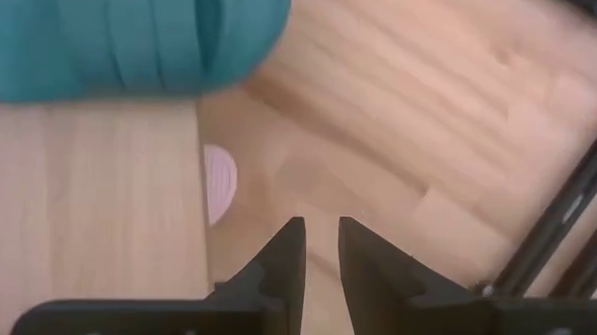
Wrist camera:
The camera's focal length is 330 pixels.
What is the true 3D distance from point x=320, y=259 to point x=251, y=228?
88 millimetres
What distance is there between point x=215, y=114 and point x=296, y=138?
99 millimetres
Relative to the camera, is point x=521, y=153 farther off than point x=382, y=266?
Yep
